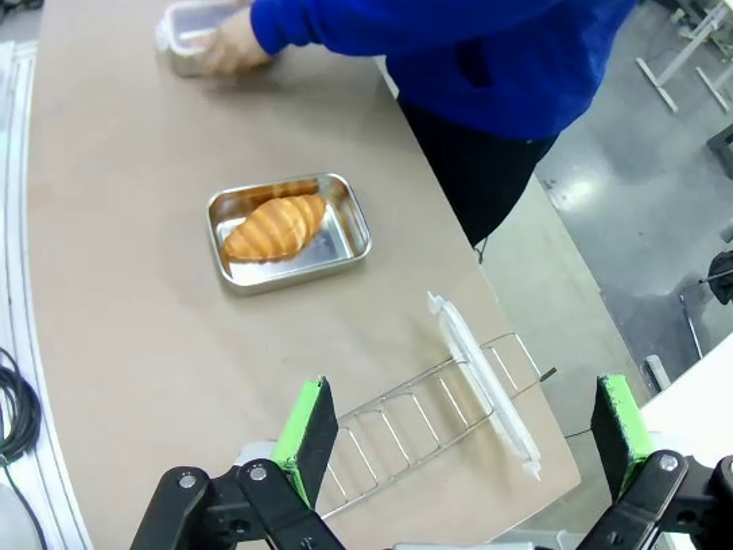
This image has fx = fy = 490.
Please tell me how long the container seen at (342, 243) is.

19.4 cm

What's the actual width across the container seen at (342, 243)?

12.7 cm

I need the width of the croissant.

7.3 cm

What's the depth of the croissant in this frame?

57.4 cm

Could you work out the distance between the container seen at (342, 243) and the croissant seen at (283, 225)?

9.1 cm

